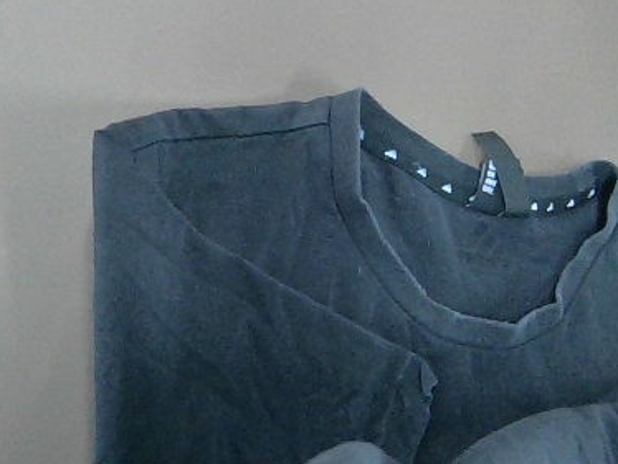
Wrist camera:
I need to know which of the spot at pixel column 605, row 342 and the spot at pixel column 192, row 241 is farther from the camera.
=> spot at pixel column 605, row 342
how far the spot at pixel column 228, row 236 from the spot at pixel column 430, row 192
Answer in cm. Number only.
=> 12.8
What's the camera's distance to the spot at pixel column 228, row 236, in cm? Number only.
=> 35.3
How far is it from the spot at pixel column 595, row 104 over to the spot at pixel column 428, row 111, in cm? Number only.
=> 15.3
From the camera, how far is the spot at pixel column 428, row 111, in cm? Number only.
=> 44.1
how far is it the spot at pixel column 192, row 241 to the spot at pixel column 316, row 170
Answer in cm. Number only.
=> 8.1
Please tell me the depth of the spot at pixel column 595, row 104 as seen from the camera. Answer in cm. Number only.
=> 52.9
